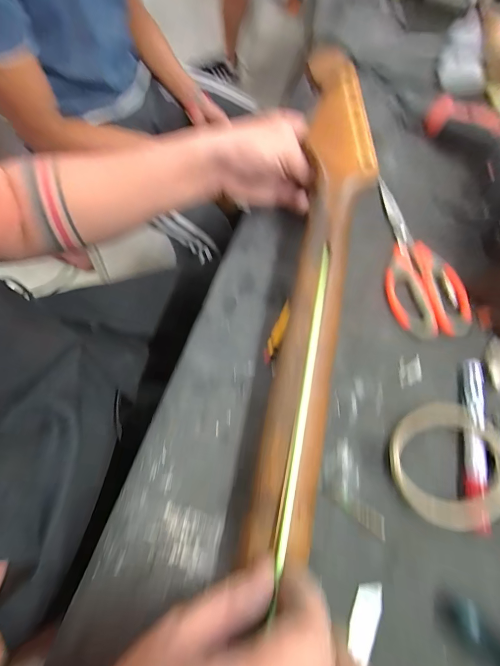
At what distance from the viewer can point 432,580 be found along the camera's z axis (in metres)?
0.237

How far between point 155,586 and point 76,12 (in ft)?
2.803

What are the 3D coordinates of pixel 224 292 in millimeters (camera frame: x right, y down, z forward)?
(-26, -43, 320)

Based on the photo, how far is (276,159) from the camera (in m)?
0.310

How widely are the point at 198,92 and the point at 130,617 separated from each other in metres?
0.955

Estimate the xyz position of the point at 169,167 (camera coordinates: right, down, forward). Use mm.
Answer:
(-88, -181, 337)

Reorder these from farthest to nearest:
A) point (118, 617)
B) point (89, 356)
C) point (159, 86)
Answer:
point (159, 86), point (89, 356), point (118, 617)

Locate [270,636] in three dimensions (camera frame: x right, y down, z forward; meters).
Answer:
(0.010, 0.149, 0.151)

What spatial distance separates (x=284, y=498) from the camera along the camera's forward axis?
0.217 metres

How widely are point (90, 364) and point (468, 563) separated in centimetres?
41.0

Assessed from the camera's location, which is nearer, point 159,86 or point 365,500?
point 365,500

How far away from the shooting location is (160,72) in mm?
737

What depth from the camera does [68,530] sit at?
261 mm

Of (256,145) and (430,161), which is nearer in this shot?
(256,145)

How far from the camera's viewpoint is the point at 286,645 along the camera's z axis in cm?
14.7

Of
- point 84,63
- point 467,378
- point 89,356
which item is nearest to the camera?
point 467,378

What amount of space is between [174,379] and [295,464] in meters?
0.136

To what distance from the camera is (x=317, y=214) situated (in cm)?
29.7

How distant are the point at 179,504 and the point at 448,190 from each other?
1.513 feet

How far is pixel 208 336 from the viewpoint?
0.303 meters

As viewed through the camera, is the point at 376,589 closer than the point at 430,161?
Yes

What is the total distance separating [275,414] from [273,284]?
146mm

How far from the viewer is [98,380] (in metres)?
0.370
